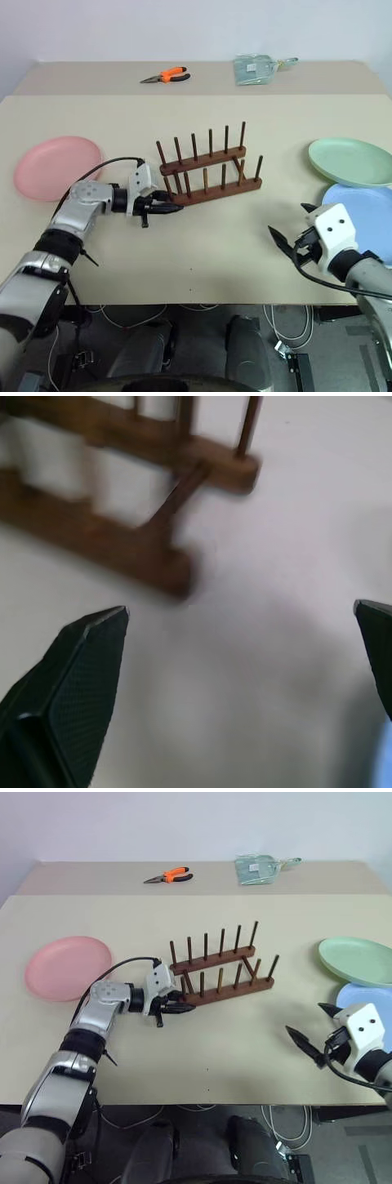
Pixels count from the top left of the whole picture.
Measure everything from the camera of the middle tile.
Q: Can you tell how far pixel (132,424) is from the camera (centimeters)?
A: 23.9 cm
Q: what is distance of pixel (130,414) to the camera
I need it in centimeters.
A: 24.5 cm
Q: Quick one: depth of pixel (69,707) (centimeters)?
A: 6.4 cm
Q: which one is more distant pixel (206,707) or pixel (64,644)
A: pixel (206,707)
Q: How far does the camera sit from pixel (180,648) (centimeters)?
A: 15.6 cm
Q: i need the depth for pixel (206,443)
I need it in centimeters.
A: 24.8 cm
